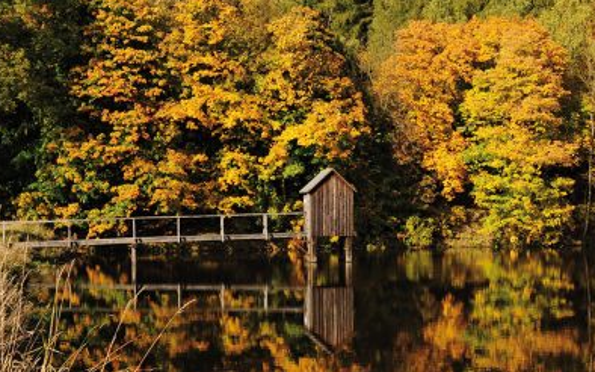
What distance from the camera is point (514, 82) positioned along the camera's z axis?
3975 cm

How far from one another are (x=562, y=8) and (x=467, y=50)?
8.06 m

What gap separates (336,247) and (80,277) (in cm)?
1422

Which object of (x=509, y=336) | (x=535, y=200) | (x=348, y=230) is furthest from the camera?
(x=535, y=200)

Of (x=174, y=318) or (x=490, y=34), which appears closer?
(x=174, y=318)

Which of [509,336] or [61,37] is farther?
[61,37]

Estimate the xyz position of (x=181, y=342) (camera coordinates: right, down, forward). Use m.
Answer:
(-2.26, 3.07, 16.60)

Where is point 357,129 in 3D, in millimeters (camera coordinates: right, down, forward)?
(2593, -2438, 37002)

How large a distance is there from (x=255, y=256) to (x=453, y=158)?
10894 millimetres

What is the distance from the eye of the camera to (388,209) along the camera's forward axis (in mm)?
40988

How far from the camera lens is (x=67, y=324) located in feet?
59.2

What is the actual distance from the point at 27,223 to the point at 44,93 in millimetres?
5302

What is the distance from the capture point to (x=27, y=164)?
35059 millimetres

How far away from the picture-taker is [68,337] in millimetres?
16256

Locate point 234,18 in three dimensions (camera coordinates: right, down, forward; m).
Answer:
(-2.69, -7.17, 37.21)

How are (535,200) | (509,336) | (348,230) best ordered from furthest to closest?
(535,200) > (348,230) > (509,336)

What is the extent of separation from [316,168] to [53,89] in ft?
36.7

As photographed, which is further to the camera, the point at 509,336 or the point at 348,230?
the point at 348,230

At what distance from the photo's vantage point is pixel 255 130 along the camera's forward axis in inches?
1424

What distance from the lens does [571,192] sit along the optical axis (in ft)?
141

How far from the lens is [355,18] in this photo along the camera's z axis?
62836mm

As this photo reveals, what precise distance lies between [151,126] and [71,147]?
3.38 meters

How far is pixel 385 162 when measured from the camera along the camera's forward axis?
41.6m
